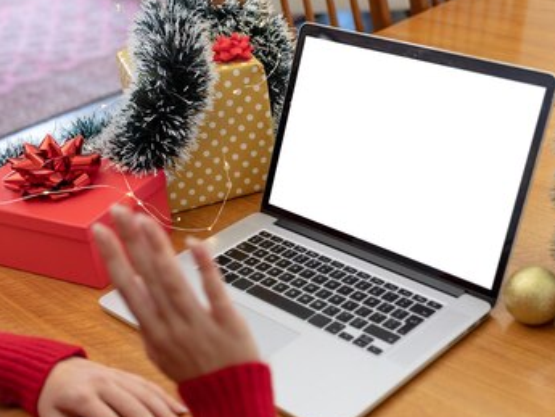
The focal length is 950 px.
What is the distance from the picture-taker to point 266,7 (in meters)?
1.27

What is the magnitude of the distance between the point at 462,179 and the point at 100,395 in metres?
0.41

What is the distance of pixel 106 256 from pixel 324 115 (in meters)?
0.45

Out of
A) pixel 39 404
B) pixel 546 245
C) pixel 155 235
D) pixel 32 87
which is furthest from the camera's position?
pixel 32 87

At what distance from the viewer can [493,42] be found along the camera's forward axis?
1.64m

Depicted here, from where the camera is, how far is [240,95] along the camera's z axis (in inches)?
46.5

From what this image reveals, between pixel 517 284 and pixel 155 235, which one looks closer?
pixel 155 235

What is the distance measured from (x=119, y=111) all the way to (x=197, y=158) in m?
0.11

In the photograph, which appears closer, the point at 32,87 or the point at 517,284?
the point at 517,284

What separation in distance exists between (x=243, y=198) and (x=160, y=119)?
0.17 m

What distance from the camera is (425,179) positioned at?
99 cm

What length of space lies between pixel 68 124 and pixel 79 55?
8.75 feet

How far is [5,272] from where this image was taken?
1.12 meters

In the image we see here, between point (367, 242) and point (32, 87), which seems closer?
point (367, 242)

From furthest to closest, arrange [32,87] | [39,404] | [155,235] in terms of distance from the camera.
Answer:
[32,87], [39,404], [155,235]

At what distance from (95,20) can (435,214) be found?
3.47m

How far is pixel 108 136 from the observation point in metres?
1.13

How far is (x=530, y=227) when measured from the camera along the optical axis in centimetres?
109

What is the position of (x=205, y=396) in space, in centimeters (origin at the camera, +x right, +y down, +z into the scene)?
(-6, 15, 74)

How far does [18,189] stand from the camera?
1.11m

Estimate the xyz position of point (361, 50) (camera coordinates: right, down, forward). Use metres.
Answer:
(0.09, -0.17, 1.06)

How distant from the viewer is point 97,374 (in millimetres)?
889

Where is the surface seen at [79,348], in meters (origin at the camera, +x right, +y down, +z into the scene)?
(-0.19, 0.14, 0.94)
